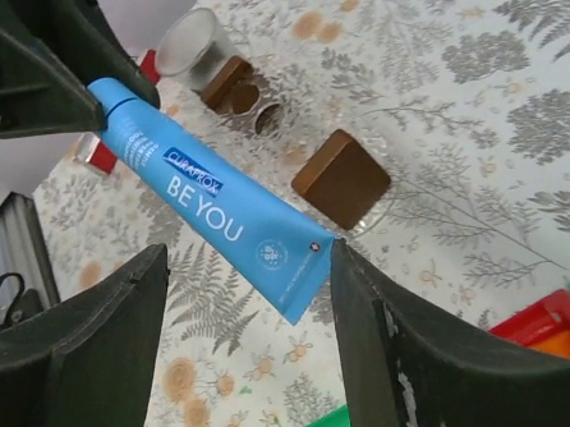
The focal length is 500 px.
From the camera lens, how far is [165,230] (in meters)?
0.57

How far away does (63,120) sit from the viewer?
0.787 ft

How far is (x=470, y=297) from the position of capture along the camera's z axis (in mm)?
367

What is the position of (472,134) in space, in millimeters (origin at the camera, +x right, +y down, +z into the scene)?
(152, -64, 415)

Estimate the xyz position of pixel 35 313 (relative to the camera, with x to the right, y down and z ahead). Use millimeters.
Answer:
(-328, 132, 642)

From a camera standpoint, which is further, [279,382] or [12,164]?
[12,164]

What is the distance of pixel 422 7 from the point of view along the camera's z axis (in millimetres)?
496

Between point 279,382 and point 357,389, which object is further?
point 279,382

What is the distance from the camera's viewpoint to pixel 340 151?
37.3cm

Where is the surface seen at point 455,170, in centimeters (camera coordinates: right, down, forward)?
(13.6, -3.5, 41.0)

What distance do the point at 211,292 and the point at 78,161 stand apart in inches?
12.41

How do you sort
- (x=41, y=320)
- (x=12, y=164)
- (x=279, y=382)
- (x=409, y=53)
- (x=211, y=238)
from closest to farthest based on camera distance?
1. (x=41, y=320)
2. (x=211, y=238)
3. (x=279, y=382)
4. (x=409, y=53)
5. (x=12, y=164)

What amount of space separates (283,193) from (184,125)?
0.681 ft

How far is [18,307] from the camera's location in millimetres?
655

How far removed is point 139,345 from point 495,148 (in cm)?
35.9

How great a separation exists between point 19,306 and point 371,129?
0.51 m

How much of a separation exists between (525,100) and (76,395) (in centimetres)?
41.2

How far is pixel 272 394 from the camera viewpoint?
0.42 m

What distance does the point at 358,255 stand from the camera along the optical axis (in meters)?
0.13

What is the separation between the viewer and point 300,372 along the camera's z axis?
0.41 metres

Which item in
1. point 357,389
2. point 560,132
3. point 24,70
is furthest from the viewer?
point 560,132

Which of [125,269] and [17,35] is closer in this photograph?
[125,269]

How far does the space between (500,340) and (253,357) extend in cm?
38.1
